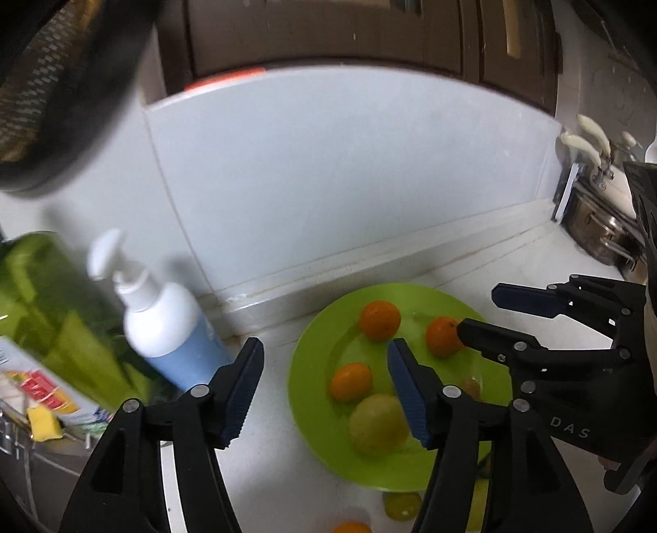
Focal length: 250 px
**Question:** Estimate the camera's range to the green plate at (306, 369). I need it in inches. No need to be exact.
**Answer:** 9 in.

**Question:** At what distance from the camera does the white pump bottle at (164, 311) appear, in inches? No need to be exact.
**Answer:** 5 in.

**Question:** What depth would a depth sensor at the camera report for the white counter at (271, 443), in inches? No need to be exact.
**Answer:** 7 in.

**Question:** Does the yellow-green fruit at (375, 424) sit beyond the 9 in mark from the camera? (yes/no)
**Answer:** No.

**Question:** How far is the spot at pixel (352, 365) from where the picture was taken, in inches? No need to be exact.
**Answer:** 8 in.

**Question:** What's the difference between how far the spot at pixel (260, 323) is and how far the spot at pixel (344, 110) is from the camera, in inches? No need to be exact.
**Answer:** 4 in.

